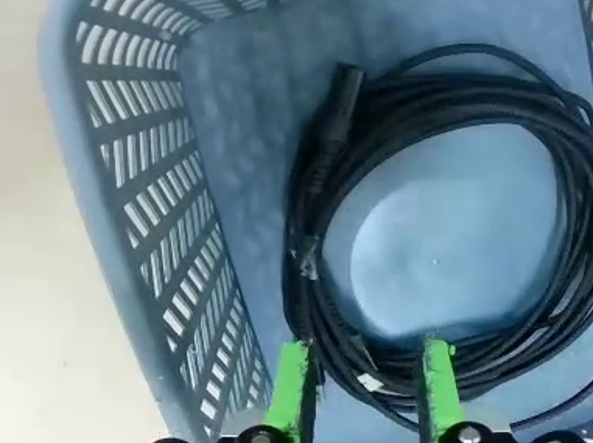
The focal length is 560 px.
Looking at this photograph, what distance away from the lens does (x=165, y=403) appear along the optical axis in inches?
6.41

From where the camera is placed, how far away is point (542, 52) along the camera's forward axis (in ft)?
0.827

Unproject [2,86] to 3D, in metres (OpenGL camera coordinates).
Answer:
(-0.154, 0.068, -0.259)

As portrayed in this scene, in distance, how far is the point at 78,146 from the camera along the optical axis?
14.1 cm

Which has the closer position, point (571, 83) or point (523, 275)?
point (571, 83)

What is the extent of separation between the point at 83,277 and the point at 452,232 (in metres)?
0.195

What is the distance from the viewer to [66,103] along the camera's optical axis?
0.138 metres

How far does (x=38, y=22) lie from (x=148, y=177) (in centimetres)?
13.3

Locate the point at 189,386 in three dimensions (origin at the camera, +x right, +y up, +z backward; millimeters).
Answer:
(-36, -53, -176)

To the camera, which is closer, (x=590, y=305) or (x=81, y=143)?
(x=81, y=143)

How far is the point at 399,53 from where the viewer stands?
0.253 m

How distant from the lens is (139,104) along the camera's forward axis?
190 millimetres

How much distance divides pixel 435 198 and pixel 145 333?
16.8cm

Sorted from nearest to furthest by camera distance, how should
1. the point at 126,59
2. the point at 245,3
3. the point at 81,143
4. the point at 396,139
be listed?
the point at 81,143 → the point at 126,59 → the point at 245,3 → the point at 396,139

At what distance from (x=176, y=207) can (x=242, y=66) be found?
0.082m

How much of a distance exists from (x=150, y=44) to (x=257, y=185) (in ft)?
0.300

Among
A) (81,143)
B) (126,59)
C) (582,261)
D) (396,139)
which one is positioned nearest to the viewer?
(81,143)

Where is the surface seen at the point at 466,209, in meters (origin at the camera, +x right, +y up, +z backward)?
(0.085, 0.006, -0.275)

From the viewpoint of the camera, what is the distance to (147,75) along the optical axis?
0.204m

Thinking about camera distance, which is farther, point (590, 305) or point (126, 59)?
point (590, 305)

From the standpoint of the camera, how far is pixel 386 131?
0.248m

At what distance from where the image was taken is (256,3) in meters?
0.229

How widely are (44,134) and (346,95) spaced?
0.153 meters
